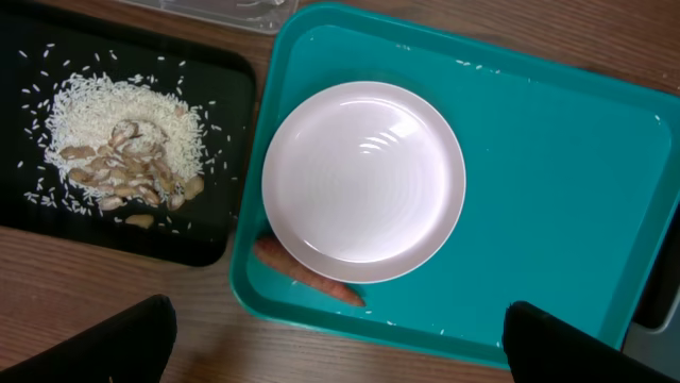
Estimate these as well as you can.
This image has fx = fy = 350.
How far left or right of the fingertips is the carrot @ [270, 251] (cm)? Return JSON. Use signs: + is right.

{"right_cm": -6.6}

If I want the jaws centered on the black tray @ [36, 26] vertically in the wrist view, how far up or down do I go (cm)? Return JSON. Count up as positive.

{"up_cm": 7.1}

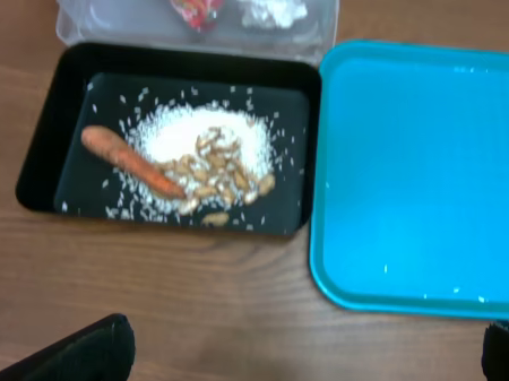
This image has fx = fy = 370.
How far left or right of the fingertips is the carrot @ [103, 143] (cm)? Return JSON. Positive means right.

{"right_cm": -20.2}

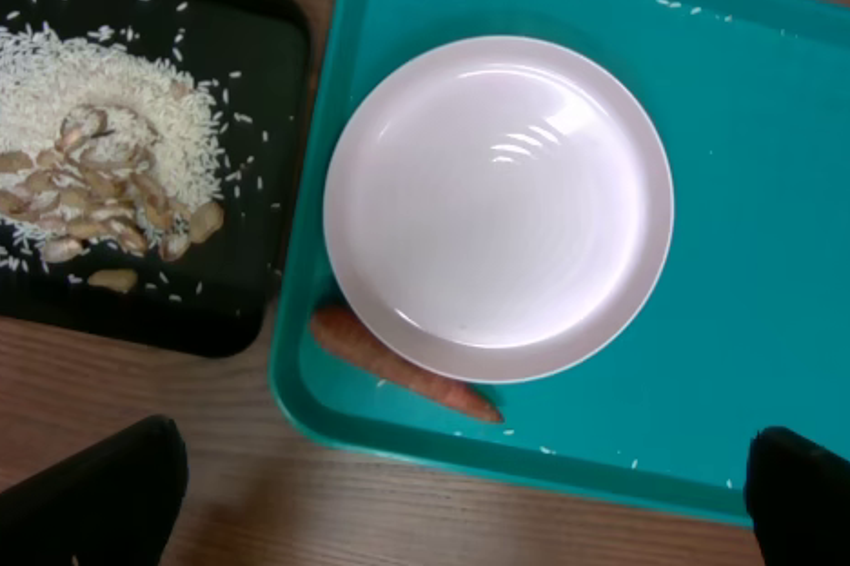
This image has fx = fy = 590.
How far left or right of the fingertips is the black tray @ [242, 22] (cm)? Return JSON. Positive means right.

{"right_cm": -11.8}

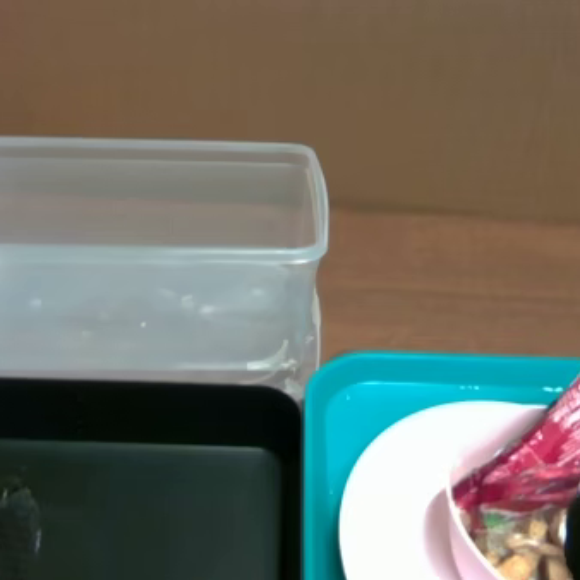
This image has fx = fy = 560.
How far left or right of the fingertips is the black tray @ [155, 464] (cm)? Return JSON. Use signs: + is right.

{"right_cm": -8.3}

